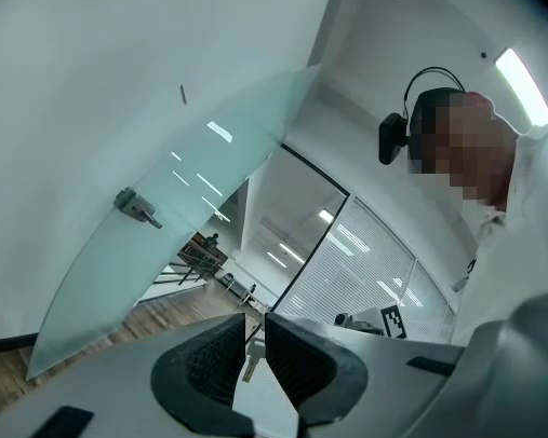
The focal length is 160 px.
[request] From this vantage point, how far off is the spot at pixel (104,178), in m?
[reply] About 0.363 m.
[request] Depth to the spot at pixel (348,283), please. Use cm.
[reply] About 138.5 cm.
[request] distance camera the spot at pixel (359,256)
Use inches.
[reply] About 58.5 in.
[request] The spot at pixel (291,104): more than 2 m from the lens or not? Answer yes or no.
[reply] No.
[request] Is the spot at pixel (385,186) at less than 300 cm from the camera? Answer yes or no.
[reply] Yes.
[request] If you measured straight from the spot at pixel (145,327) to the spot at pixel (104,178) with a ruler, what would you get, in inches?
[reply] About 64.0 in.
